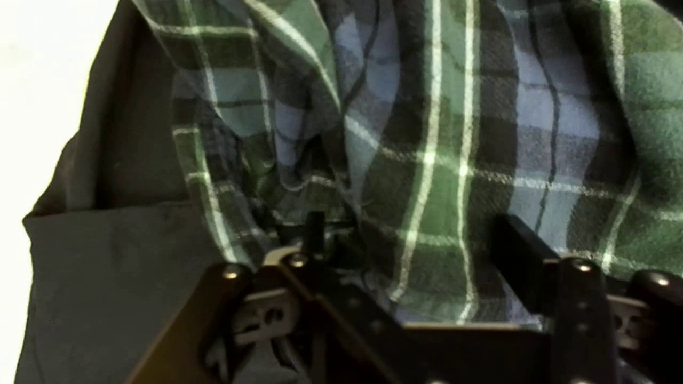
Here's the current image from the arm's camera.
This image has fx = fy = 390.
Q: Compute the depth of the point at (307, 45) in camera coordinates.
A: 13.1 centimeters
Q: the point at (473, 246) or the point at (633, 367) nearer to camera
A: the point at (633, 367)
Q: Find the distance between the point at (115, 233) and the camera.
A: 24.4 centimeters
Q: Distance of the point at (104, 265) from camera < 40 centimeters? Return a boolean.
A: true
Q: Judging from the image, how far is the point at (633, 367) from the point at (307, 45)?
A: 13.8 centimeters
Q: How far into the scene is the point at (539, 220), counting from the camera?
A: 16.8 centimeters
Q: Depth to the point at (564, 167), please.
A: 16.7 centimeters
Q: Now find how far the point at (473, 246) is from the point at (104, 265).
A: 22.4 centimeters
